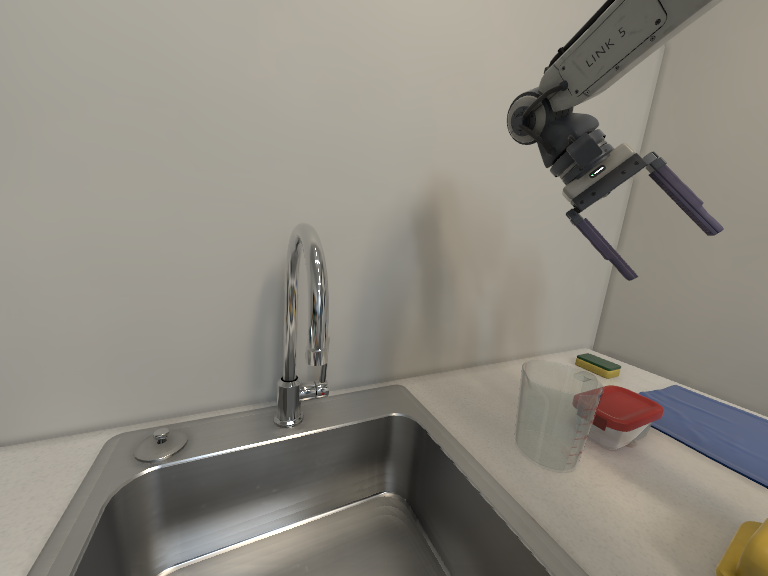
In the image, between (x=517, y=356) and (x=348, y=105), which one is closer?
(x=348, y=105)

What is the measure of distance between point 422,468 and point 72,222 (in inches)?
26.94

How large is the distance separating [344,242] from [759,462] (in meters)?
0.87

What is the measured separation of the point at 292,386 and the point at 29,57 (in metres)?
0.56

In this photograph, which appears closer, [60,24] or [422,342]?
[60,24]

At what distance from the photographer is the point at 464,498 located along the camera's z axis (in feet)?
1.48

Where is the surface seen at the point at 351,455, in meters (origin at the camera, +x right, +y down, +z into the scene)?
(-0.062, 0.319, 0.560)

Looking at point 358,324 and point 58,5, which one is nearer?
point 58,5

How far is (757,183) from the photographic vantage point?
0.74 meters

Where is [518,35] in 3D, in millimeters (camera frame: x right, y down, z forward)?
(305, -573, 667)

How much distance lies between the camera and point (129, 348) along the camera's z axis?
477 mm

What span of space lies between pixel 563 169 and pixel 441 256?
0.34m

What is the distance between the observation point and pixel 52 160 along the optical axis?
395 millimetres

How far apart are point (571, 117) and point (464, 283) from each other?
429 mm

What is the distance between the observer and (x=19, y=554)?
12.01 inches

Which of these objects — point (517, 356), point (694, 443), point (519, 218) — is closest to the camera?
point (694, 443)

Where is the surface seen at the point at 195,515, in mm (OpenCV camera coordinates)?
(-290, 350, 453)

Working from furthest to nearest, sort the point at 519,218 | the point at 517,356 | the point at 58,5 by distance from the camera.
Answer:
the point at 517,356 > the point at 519,218 > the point at 58,5

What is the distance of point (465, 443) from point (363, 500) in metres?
0.24

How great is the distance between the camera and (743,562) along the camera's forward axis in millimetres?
303

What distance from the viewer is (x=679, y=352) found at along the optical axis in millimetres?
879

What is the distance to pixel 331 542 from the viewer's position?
503 millimetres

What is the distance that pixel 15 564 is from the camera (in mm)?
297
